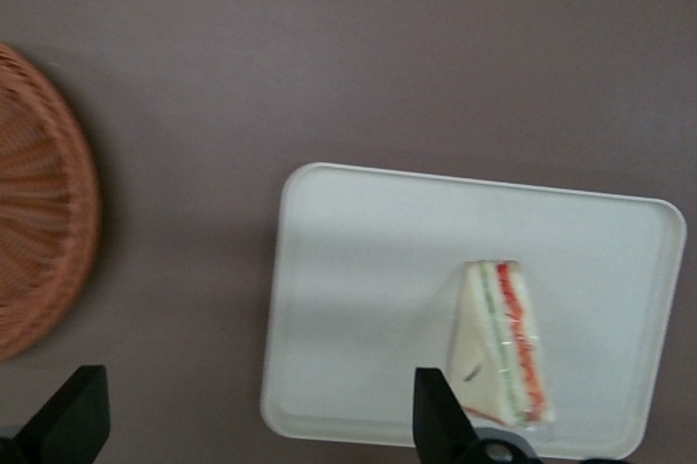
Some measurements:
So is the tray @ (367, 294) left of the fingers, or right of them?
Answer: right
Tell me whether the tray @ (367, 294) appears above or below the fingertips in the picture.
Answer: above
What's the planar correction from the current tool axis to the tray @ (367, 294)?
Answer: 7.4 cm right and 8.3 cm down
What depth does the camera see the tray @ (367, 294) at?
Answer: 48.7 cm
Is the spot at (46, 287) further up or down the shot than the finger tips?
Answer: up
